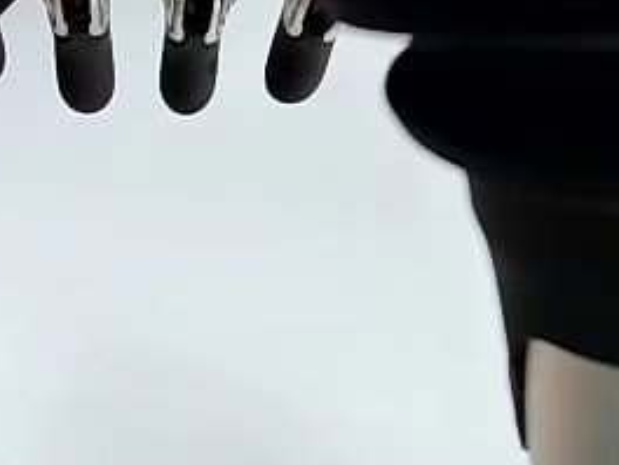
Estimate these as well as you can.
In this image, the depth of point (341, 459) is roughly 61 cm.
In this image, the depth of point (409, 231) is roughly 80 cm.
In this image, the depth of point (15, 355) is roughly 70 cm.
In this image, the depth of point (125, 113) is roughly 100 cm.
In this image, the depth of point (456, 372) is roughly 67 cm.
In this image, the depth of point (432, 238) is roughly 80 cm.
